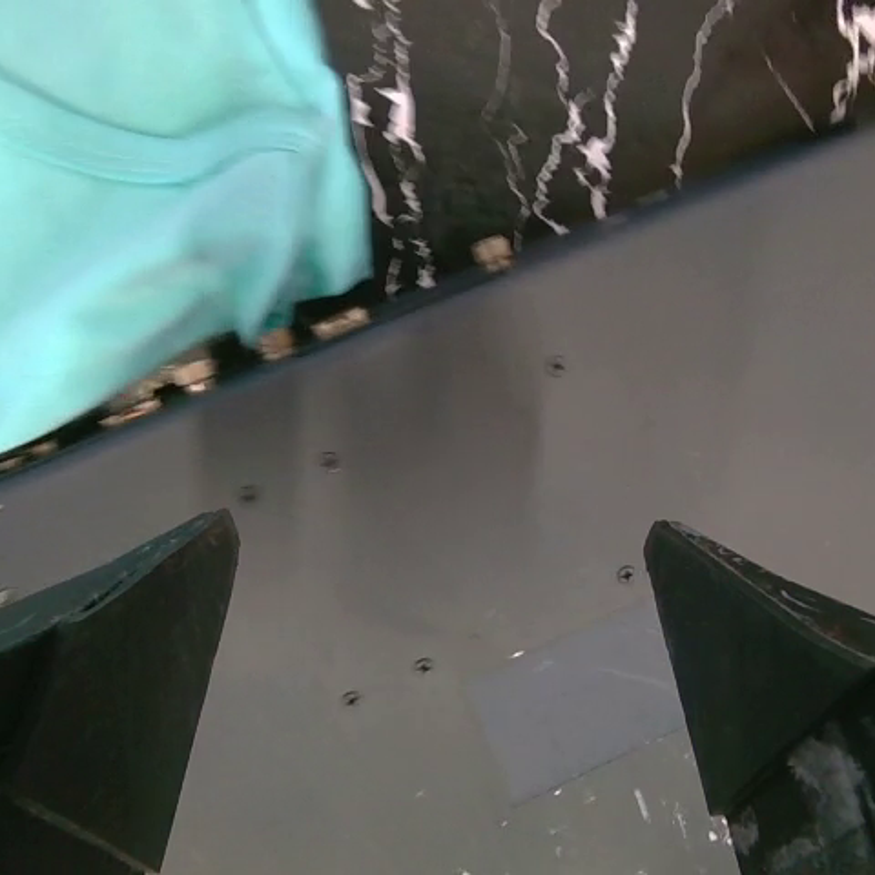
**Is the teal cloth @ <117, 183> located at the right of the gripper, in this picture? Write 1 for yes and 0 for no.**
0

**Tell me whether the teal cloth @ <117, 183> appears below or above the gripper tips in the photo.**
In the photo, the teal cloth @ <117, 183> is above the gripper tips.

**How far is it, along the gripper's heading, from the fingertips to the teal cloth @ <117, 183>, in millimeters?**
Something like 79 mm.

